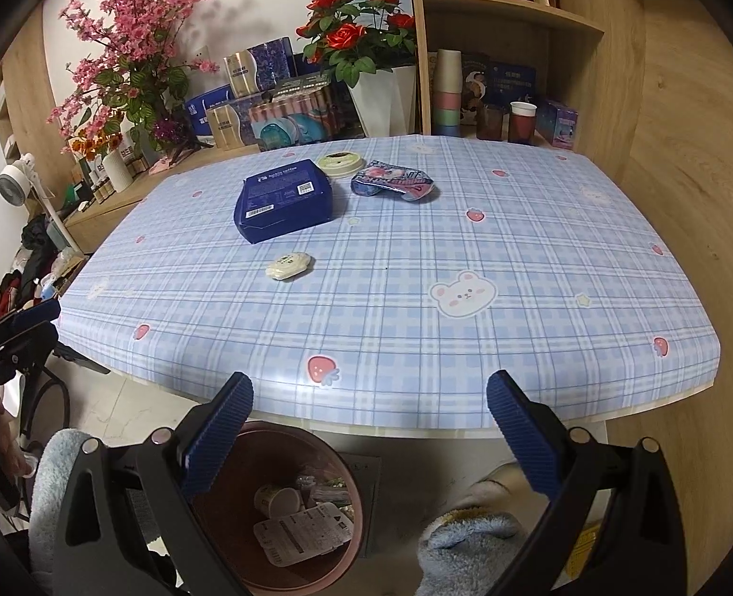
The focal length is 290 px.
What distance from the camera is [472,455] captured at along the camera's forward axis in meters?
0.59

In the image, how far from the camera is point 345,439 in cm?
65.8

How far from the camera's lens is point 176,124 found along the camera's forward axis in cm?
82.4

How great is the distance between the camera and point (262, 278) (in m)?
0.33

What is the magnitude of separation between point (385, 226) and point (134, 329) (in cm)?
36.5

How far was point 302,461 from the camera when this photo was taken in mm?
506

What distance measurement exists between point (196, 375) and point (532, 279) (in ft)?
1.21

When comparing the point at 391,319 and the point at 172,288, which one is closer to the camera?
the point at 391,319

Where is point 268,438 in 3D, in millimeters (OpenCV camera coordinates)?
(-150, 215, 394)

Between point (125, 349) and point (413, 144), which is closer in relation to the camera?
point (125, 349)

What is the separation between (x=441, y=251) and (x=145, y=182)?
3.969 feet

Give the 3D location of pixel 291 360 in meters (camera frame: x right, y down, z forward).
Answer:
(-0.067, 0.055, 0.252)

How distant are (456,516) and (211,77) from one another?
1503 mm

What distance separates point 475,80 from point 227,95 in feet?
2.68

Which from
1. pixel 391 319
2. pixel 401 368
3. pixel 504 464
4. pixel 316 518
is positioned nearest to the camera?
pixel 401 368

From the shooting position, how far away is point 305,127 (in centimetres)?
60.7

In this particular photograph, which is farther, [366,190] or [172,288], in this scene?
[366,190]

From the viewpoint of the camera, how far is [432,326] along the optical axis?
0.851 feet

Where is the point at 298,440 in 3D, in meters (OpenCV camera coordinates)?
(-0.097, 0.203, 0.375)

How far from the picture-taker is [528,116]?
1.680 feet

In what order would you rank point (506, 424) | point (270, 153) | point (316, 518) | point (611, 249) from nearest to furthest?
1. point (506, 424)
2. point (611, 249)
3. point (316, 518)
4. point (270, 153)

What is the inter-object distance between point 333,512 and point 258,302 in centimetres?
42.5

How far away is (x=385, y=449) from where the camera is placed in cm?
63.2
